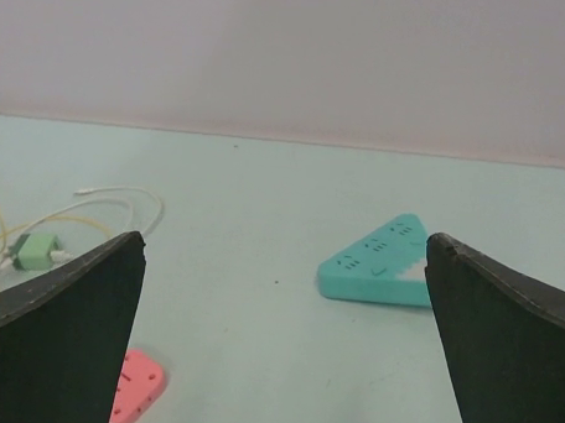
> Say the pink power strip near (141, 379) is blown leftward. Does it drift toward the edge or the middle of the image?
The edge.
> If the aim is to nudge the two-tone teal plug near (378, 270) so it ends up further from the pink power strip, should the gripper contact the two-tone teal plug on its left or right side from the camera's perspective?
Left.
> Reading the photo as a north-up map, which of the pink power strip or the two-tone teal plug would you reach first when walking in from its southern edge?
The pink power strip.
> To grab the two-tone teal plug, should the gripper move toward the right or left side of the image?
Right.
